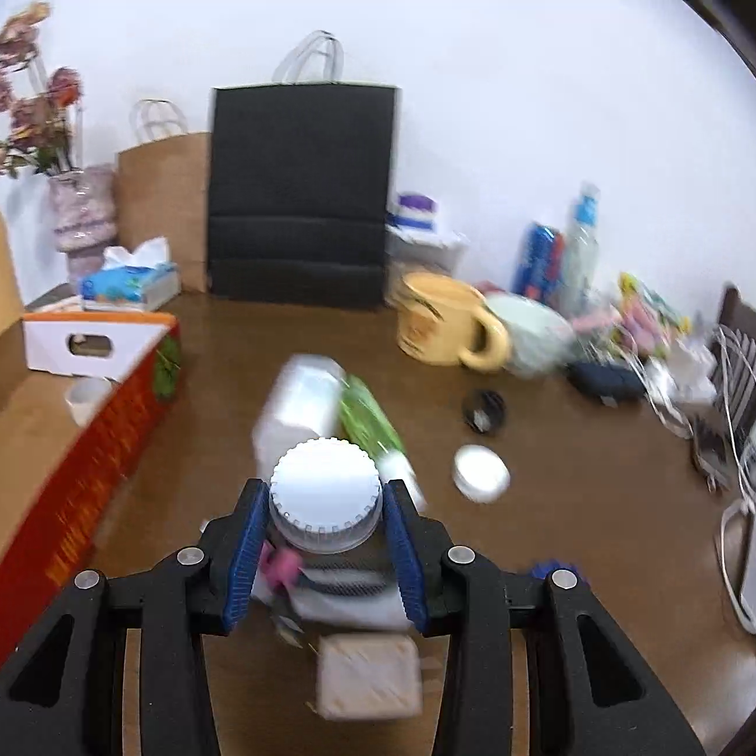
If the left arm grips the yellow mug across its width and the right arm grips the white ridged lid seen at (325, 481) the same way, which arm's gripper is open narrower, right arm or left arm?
right arm
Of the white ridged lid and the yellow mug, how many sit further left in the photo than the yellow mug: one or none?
one
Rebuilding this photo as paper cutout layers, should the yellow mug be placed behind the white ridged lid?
yes
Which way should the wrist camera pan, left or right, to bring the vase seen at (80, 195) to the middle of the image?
left
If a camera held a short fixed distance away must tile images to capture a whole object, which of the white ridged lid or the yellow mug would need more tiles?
the yellow mug
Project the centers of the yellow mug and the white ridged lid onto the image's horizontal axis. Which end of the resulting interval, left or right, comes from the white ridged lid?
left
